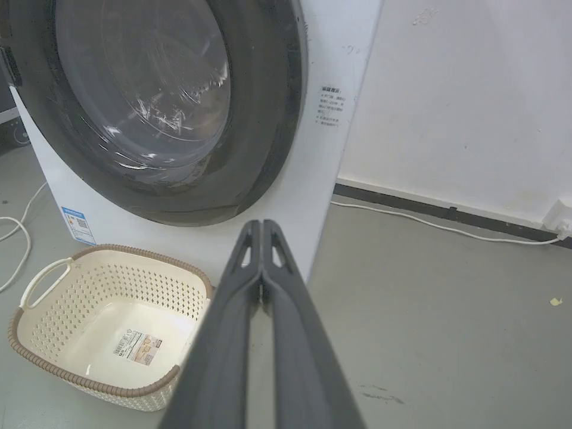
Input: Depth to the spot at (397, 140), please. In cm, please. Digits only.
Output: 89.5
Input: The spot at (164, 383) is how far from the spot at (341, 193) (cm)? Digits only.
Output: 81.0
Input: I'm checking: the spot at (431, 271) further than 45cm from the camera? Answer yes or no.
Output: Yes.
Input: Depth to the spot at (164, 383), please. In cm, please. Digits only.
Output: 38.2
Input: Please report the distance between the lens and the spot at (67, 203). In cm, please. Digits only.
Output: 61.6
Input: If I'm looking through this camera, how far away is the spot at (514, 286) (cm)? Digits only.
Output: 82.1
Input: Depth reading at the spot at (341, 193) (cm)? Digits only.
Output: 104.3
